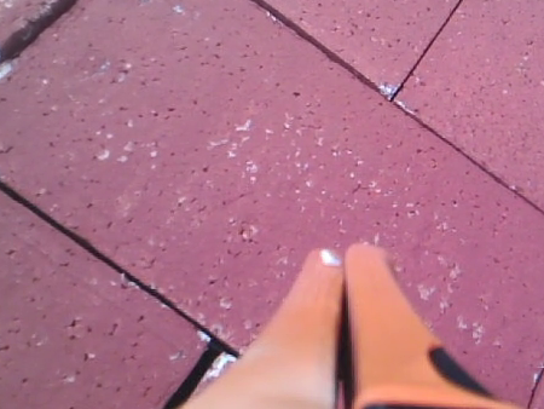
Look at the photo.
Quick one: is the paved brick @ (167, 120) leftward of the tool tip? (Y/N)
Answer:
Y
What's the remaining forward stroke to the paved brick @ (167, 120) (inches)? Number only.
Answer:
4.5
